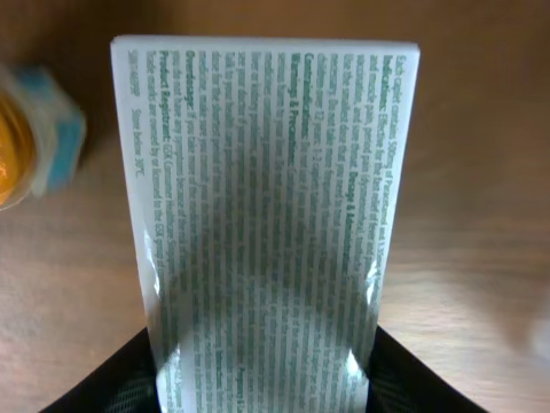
The estimated depth of the surface at [358, 202] from the camera is 7 centimetres.
The estimated depth of the surface at [68, 37] from the camera is 14 centimetres.
The estimated depth of the surface at [384, 65] from the camera is 6 centimetres.
